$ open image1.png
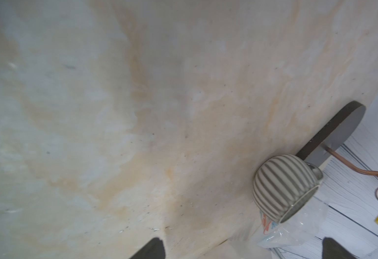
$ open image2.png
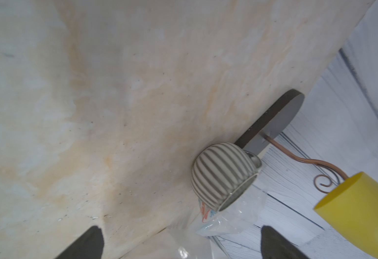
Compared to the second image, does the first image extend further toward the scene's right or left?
left
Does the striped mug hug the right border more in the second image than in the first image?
no
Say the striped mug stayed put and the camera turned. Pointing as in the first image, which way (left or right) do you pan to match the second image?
right
